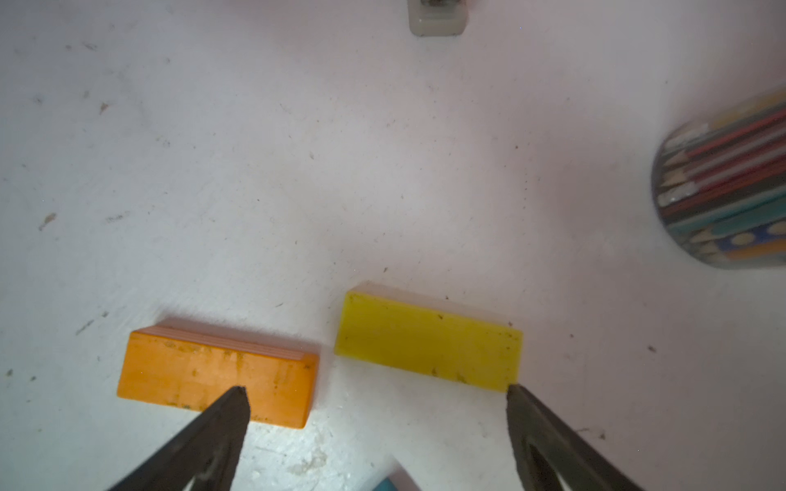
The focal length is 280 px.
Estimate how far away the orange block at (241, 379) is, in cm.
12.7
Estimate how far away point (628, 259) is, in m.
0.158
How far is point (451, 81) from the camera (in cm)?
16.3
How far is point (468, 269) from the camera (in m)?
0.153
